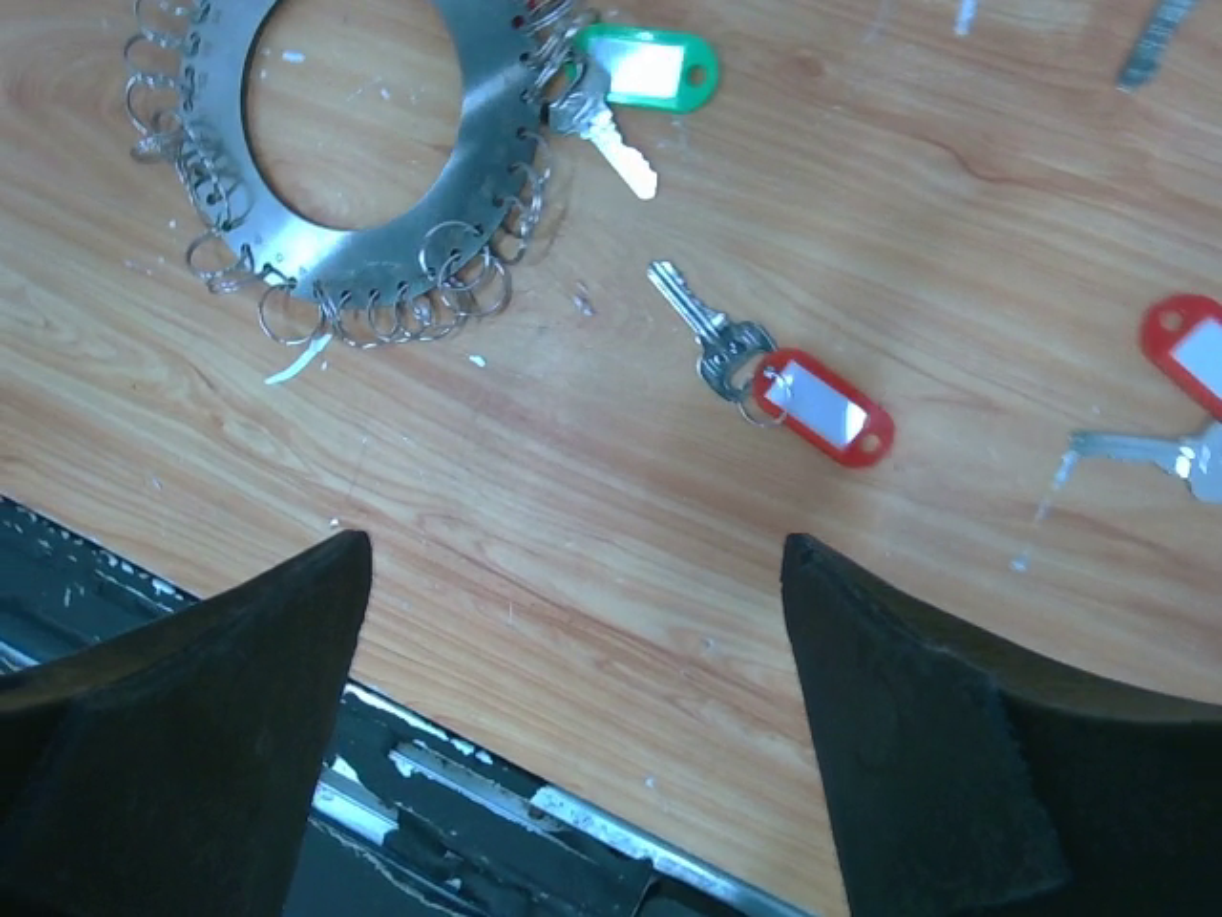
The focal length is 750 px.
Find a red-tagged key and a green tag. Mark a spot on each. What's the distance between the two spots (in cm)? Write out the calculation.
Red-tagged key: pixel (795, 390), depth ~ 23.5 cm
Green tag: pixel (659, 67), depth ~ 23.0 cm
Difference across the image ~ 10.9 cm
Depth difference = 23.5 - 23.0 = 0.5 cm
Total distance = sqrt(difference across the image**2 + depth difference**2) = sqrt(10.9**2 + 0.5**2) = 10.9 cm
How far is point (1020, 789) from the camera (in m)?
0.060
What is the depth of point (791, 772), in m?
0.257
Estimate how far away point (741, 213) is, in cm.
23.3
